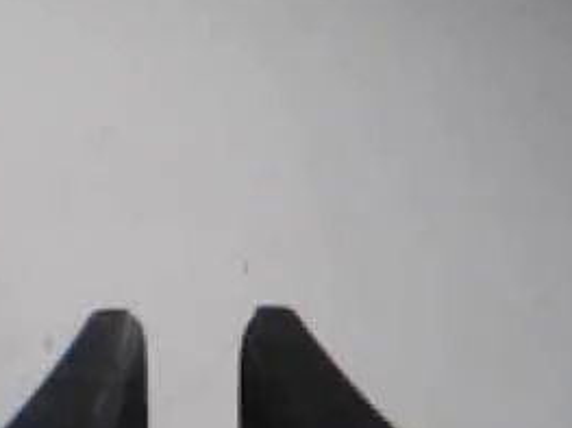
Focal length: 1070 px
Can you tell how far the spot at 83,270 is from the camera? Answer in centimetres.
Answer:
42.2
I'd like the distance from the camera to the spot at 64,120. Answer in centimetres.
Answer:
51.1
Tell me the distance between the camera and the spot at 31,298. Answer in centimetres.
Answer:
40.7
For this image, determine the depth of the spot at 525,127. Answer in centimetres.
Answer:
52.5
quick q: the spot at 362,318 under 30cm from the cam? (yes/no)
Answer:
No
From where this photo was taken, how far away is the spot at 466,329? Answer in centimetres.
Answer:
40.7
Along the viewing direction, how far away is the spot at 190,322? Answer in centimetres.
Answer:
40.1
